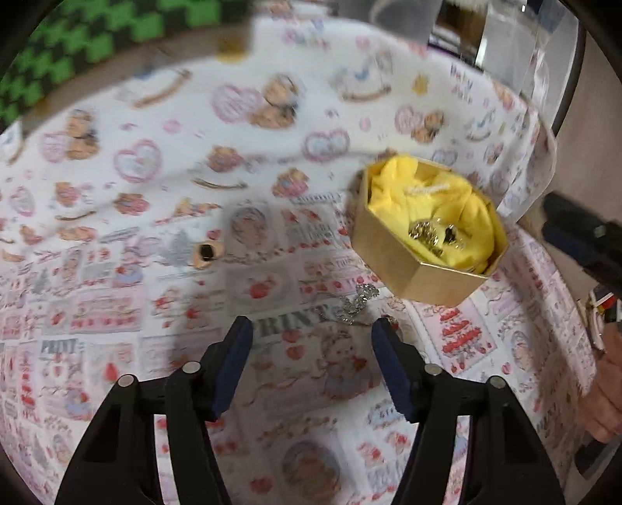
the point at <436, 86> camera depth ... 4.9 inches.
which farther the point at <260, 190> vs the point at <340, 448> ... The point at <260, 190>.
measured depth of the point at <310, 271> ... 6.1 inches.
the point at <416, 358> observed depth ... 3.1 inches.
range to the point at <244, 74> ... 3.9 inches.
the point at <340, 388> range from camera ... 4.4 inches.
